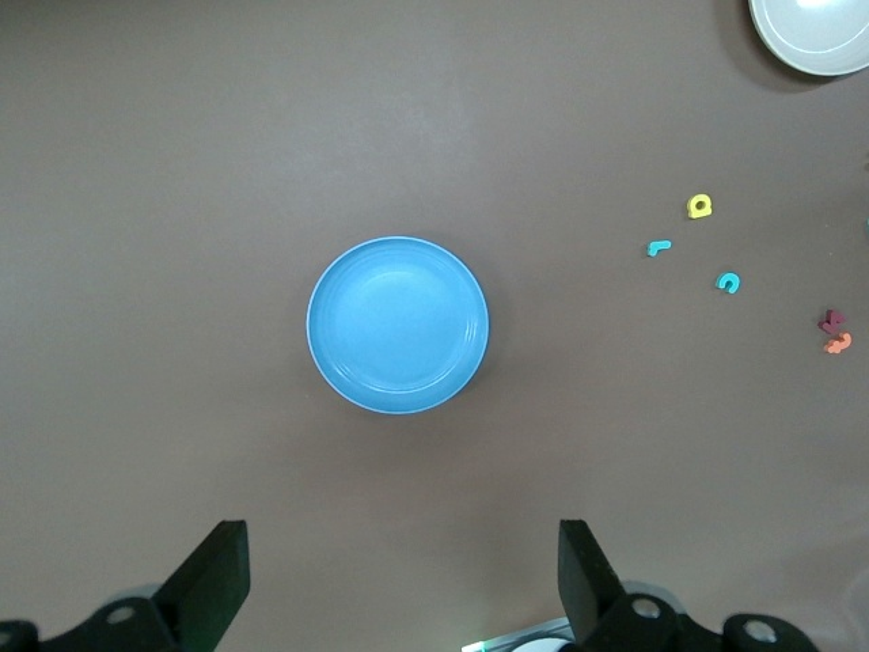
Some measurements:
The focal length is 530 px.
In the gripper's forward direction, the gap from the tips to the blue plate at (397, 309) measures 17 inches.
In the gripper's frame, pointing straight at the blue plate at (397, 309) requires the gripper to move up.
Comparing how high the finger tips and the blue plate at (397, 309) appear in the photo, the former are lower.
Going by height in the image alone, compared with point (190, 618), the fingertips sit higher.
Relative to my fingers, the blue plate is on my left.
